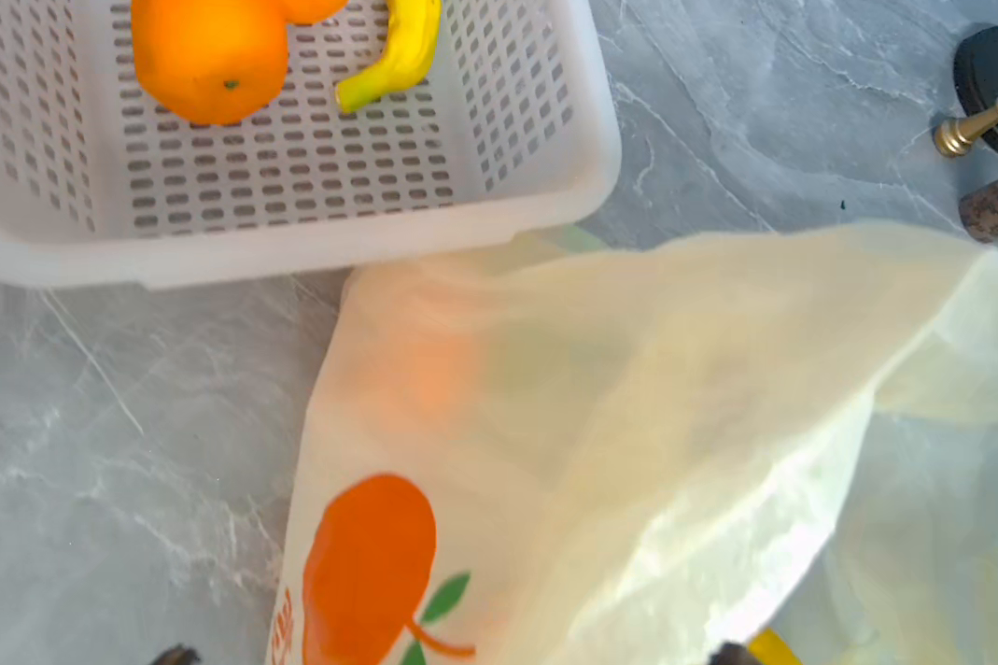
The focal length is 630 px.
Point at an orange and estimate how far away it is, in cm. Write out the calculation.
Location: (207, 25)
Opposite edges: (133, 43), (287, 32)
Size in pixels = sqrt((287 - 133)**2 + (43 - 32)**2) = 154 px
Actual size ~ 6.8 cm
Depth = focal length * actual size / size in pixels = 630 * 6.8 / 154 = 27.8 cm
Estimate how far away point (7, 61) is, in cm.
24.7
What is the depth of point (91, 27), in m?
0.32
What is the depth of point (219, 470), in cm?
30.5
